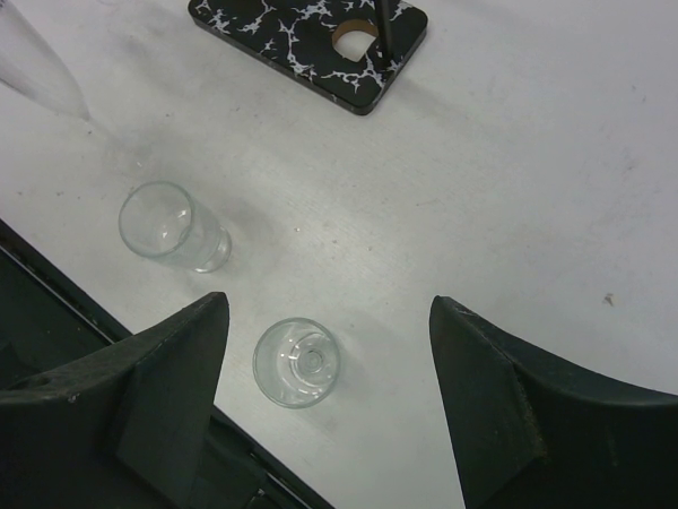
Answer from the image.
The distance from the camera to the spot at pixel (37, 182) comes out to 0.517 meters.
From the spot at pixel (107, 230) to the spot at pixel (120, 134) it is 0.117 meters.
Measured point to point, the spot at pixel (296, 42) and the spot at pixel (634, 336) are 0.465 meters apart.
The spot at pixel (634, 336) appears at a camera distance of 0.422 meters.
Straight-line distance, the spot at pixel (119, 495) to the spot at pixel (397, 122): 0.464 meters.
